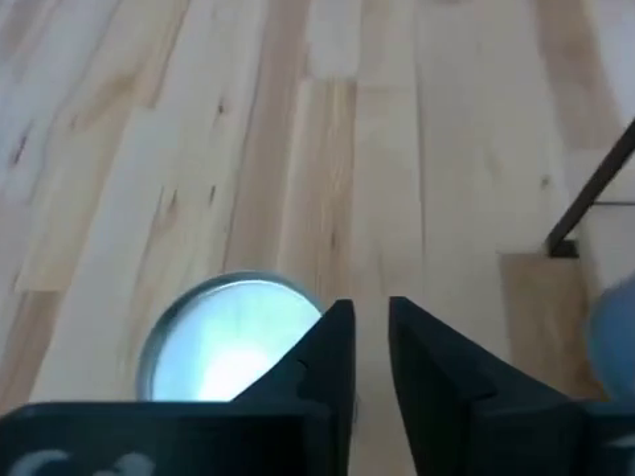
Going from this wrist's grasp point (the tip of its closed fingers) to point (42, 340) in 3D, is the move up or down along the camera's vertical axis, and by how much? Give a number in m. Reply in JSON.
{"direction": "down", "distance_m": 0.041}

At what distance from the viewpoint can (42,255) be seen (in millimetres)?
284

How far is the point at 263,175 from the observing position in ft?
0.96

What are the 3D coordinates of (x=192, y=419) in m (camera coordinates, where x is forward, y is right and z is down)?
(0.035, -0.010, 0.015)

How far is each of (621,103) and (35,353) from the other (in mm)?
405

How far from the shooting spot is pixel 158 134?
1.051 ft

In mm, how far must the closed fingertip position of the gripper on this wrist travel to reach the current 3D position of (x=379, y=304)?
135

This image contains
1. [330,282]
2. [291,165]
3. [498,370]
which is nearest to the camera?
[498,370]

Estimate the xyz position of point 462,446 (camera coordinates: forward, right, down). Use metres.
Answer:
(0.061, 0.021, 0.030)

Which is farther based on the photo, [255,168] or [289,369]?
[255,168]

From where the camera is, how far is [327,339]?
0.08 m

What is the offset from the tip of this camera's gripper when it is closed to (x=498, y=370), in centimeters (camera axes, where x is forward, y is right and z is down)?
(-4.3, 1.5, 0.1)

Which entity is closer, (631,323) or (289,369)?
(289,369)

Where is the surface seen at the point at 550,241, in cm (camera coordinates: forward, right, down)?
(23.9, 13.3, 0.2)

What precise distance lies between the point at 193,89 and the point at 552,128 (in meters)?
0.26

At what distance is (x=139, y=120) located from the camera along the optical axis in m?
0.33

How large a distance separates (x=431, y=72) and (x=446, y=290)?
17.1 cm

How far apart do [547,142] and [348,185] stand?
0.13m

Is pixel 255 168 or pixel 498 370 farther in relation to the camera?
pixel 255 168

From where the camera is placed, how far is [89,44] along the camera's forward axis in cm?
37.8

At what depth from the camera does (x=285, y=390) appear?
0.06m

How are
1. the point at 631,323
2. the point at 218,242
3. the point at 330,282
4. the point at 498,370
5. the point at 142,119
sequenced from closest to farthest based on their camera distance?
the point at 498,370 → the point at 631,323 → the point at 330,282 → the point at 218,242 → the point at 142,119

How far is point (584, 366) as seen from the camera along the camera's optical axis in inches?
8.38

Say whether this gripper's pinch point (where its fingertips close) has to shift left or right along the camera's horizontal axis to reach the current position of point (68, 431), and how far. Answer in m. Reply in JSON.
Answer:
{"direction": "left", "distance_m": 0.034}

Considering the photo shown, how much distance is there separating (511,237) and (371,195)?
3.48 inches

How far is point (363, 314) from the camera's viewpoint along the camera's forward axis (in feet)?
0.79

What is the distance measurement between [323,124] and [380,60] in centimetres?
7.4
